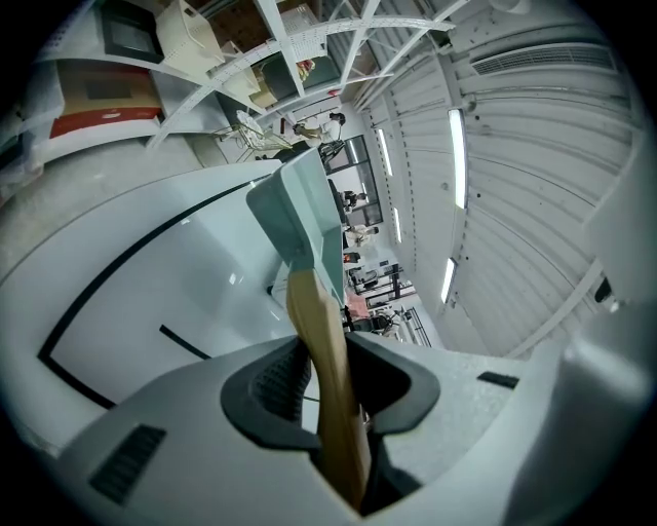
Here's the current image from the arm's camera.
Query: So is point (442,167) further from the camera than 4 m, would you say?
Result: no
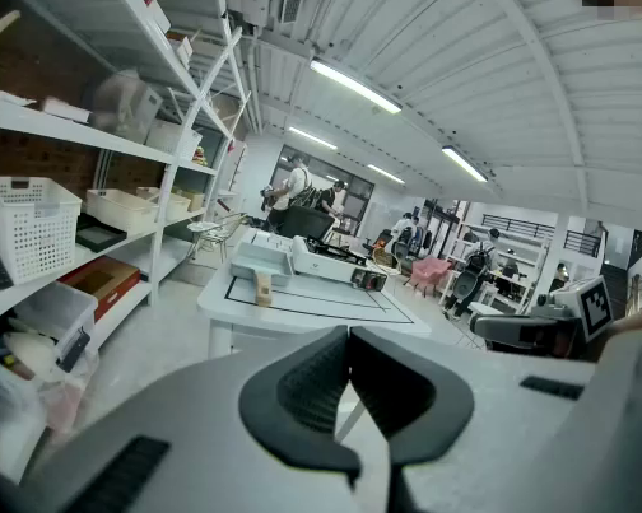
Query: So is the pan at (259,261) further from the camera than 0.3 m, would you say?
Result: yes
